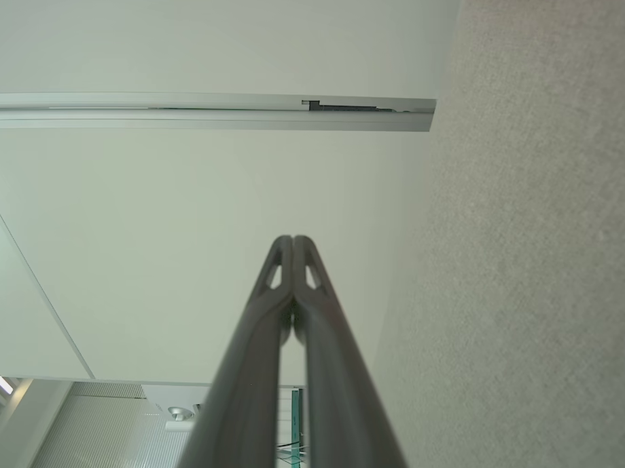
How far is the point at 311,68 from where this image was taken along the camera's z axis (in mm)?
608

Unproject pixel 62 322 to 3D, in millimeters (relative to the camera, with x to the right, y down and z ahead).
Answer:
(-796, 283, 1012)

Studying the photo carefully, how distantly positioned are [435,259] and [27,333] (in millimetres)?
1299

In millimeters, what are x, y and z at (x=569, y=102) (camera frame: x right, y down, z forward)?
(131, -68, 170)

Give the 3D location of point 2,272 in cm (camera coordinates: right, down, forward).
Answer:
(-87.5, 10.9, 87.8)

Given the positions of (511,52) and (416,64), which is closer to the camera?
(511,52)

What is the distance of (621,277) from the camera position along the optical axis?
0.144 meters

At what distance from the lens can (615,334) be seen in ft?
0.483

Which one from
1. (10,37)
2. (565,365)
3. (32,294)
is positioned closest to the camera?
(565,365)

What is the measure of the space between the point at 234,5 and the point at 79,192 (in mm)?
546

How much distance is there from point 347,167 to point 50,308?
98.4 centimetres

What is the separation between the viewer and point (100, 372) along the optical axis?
1.180 m

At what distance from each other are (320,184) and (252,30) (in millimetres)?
328

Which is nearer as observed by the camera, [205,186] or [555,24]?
[555,24]

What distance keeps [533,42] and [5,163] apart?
37.96 inches

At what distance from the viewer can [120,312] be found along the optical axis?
0.990 metres

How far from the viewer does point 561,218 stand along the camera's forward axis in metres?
0.176

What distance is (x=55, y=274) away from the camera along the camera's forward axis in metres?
0.893

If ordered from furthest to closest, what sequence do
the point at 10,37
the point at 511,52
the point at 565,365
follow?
the point at 10,37 > the point at 511,52 > the point at 565,365

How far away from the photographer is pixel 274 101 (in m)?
0.644

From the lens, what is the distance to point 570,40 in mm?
168

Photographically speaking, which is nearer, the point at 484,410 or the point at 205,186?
the point at 484,410

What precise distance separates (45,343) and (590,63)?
144.2 cm
